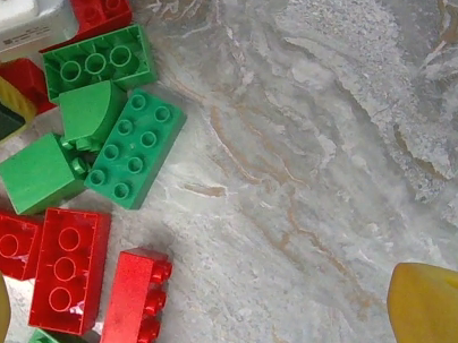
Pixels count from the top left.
Question: Hey, can you tell me if the green lego at (x=149, y=126) is wider than 5 centimetres? Reply YES or NO.
Answer: NO

Question: Which vertical direction in the image is the green brick at (x=118, y=56) from the green lego at (x=149, y=126)? Answer up or down.
Answer: up

